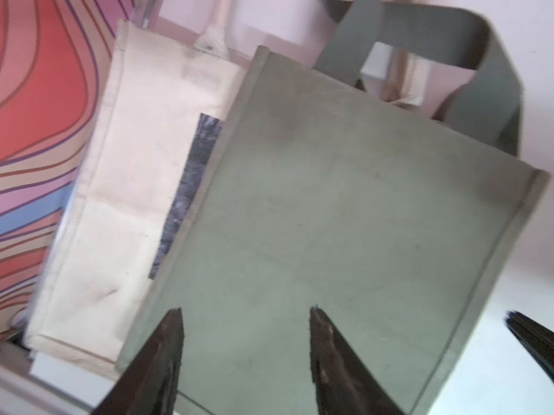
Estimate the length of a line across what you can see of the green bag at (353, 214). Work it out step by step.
True size ≈ 26.0 cm
Edge pixels: (216, 145), (492, 285)
Size in pixels = √((492 − 216)² + (285 − 145)²) = 309 px
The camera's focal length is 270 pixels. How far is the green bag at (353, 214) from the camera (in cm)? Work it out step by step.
Distance from the camera = focal length × true size / size in pixels = 270 × 26.0 / 309 = 22.7 cm
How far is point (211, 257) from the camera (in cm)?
24.9
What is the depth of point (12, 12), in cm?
20.5
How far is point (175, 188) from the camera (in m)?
0.275
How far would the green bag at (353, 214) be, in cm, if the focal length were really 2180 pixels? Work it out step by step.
Distance from the camera = focal length × true size / size in pixels = 2180 × 26.0 / 309 = 183.4 cm
